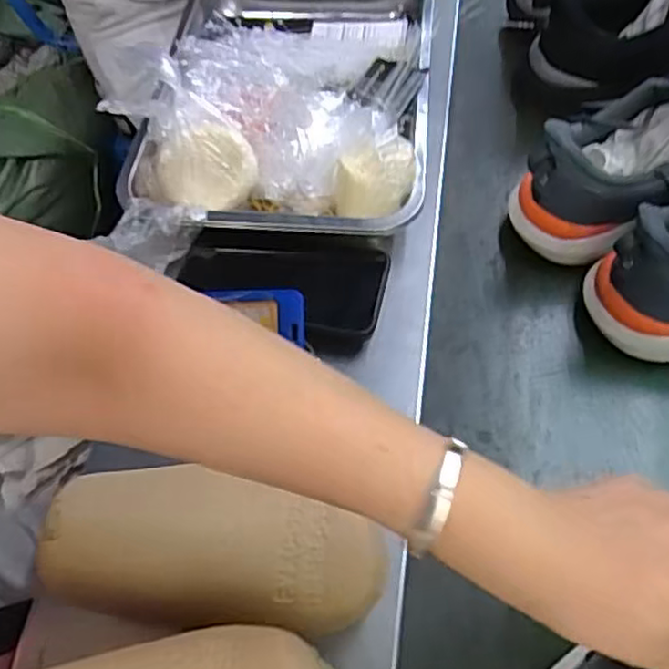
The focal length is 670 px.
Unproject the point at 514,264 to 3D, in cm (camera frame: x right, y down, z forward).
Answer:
(16.0, -6.3, 59.1)

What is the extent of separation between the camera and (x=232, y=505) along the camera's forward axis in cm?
39.7

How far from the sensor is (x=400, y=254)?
0.557 metres

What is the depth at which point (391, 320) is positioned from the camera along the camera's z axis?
0.530 metres

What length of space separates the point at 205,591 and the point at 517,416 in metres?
0.262

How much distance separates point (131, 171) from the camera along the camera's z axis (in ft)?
1.930

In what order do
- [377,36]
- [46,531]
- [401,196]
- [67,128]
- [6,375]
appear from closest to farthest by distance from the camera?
[6,375] < [46,531] < [401,196] < [377,36] < [67,128]

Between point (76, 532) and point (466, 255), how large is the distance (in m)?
0.377

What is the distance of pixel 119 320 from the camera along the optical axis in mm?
256

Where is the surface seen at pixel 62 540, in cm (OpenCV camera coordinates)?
(-13.7, 10.1, 36.3)

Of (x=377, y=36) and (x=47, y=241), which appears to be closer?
(x=47, y=241)

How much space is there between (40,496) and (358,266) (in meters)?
0.481

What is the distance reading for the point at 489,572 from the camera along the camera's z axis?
0.951 ft

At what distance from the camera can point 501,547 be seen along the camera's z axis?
285 millimetres

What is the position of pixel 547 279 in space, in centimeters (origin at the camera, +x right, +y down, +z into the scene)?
(18.4, -4.9, 57.6)

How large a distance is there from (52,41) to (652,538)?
1112mm

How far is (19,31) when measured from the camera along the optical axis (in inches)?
52.67

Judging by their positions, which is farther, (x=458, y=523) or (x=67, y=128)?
(x=67, y=128)

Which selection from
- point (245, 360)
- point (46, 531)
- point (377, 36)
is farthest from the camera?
point (377, 36)

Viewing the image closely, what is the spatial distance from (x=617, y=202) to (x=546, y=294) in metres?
0.098

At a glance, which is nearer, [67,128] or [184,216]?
[184,216]

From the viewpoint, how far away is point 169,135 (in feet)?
1.776

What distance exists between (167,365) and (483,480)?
0.139 meters
